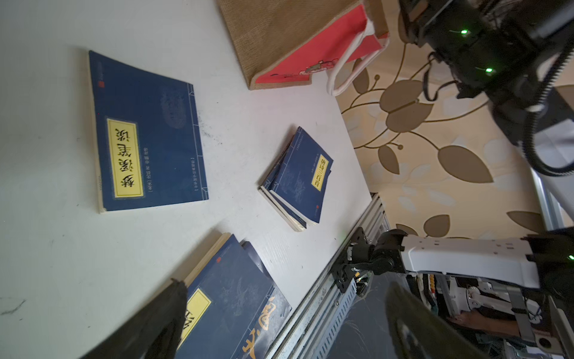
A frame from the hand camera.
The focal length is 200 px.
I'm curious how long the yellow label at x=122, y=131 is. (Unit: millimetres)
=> 91 mm
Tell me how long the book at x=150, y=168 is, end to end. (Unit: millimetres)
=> 182 mm
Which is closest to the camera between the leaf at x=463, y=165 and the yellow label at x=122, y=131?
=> The yellow label
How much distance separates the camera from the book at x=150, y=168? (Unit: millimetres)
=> 268 mm
